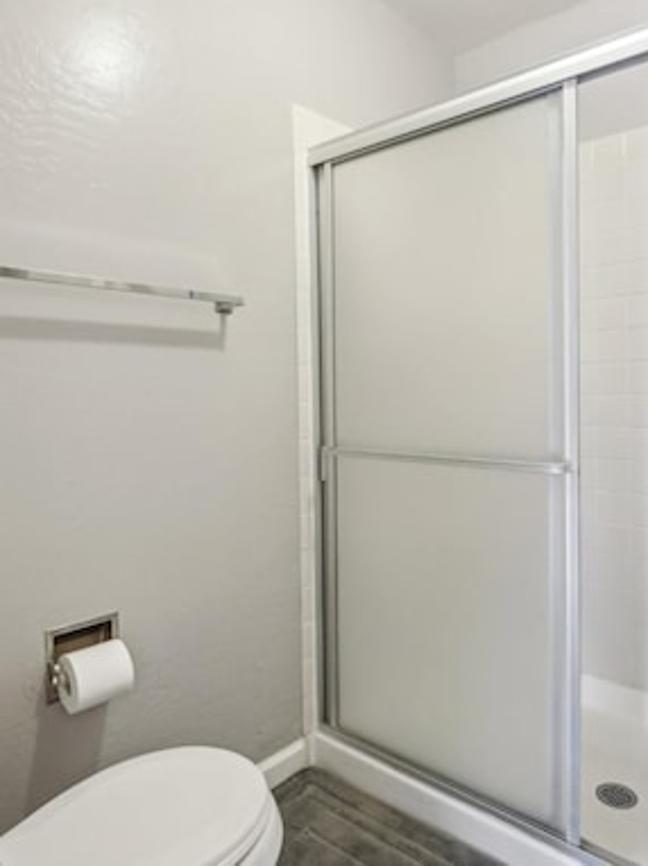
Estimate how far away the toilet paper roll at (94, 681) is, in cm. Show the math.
Opposite edges: (55, 688), (134, 664)
Actual size: about 16.4 cm
Apparent size = sqrt((134 - 55)^2 + (688 - 664)^2) = 83 px
Focal length: about 640 px
Distance from the camera = focal length * actual size / apparent size = 640 * 16.4 / 83 = 126.5 cm
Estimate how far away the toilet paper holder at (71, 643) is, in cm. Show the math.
Opposite edges: (117, 613), (44, 693)
Actual size: about 23.0 cm
Apparent size = sqrt((117 - 44)^2 + (693 - 613)^2) = 108 px
Distance from the camera = focal length * actual size / apparent size = 640 * 23.0 / 108 = 136.3 cm
